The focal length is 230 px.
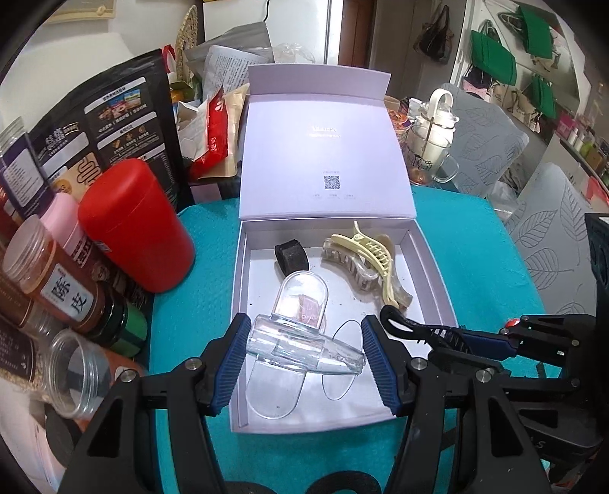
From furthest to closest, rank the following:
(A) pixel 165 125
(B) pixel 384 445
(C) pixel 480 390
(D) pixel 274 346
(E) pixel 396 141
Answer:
1. (E) pixel 396 141
2. (A) pixel 165 125
3. (B) pixel 384 445
4. (D) pixel 274 346
5. (C) pixel 480 390

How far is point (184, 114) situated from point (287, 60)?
1.207 feet

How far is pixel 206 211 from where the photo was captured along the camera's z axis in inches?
13.18

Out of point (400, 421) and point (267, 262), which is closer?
point (400, 421)

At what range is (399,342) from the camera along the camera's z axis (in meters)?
0.088

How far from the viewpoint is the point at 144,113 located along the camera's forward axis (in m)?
0.200

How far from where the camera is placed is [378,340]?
0.093 meters

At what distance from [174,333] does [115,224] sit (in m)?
0.143

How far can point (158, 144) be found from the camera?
0.238 m

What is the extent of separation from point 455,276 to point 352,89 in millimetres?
334

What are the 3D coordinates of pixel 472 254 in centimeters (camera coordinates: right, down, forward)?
(28.3, -0.5, 31.6)

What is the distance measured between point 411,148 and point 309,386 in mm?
433

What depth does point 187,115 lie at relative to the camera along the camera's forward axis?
0.938 ft

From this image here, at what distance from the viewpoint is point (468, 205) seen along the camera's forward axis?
0.373 m

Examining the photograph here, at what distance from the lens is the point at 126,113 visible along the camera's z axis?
184mm

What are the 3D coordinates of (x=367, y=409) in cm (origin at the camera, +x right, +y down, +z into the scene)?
(6.6, 15.7, 19.8)

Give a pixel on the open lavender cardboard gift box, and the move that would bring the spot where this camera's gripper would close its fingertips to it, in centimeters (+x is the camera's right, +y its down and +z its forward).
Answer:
[243,304], offset (-6.4, 1.6, 11.4)

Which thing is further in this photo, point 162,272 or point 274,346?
point 162,272
